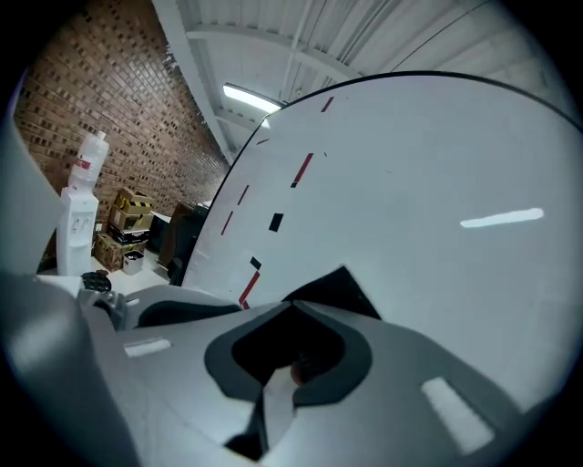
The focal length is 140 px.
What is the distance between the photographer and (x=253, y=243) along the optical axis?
8.82 inches

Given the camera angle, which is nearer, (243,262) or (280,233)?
(280,233)

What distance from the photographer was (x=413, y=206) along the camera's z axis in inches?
3.92

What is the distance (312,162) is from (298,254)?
0.142 meters

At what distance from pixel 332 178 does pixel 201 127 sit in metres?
3.106

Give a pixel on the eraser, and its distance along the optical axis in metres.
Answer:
(332, 285), 0.128 metres

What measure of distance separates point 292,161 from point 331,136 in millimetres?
80

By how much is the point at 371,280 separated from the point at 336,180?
121 mm

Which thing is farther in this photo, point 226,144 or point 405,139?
point 226,144

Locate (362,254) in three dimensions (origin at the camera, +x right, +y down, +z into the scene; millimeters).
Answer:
(63, 20, 118)

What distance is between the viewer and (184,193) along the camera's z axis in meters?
2.493

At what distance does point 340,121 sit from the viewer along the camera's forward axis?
19.3 cm

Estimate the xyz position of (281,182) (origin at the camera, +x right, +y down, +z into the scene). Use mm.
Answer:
(-21, -88, 233)

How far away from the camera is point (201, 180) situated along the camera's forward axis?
2917 mm

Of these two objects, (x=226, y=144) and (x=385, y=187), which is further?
(x=226, y=144)

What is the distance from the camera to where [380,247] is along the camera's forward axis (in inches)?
4.30

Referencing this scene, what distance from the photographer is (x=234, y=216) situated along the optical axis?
30.4cm

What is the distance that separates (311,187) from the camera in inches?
7.28
